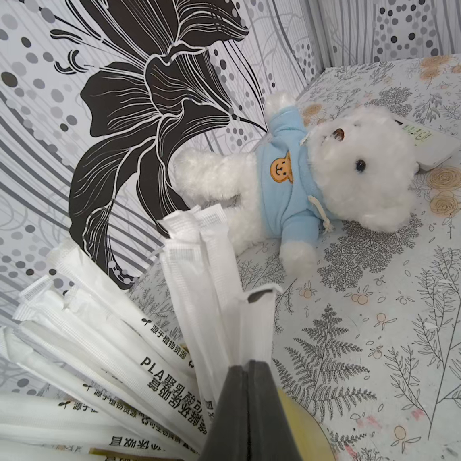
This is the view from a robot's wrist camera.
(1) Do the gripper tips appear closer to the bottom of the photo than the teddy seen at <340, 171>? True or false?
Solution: true
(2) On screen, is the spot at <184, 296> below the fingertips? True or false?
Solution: false
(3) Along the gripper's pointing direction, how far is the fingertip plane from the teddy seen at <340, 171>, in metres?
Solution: 0.220
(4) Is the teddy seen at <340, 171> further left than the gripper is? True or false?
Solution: false
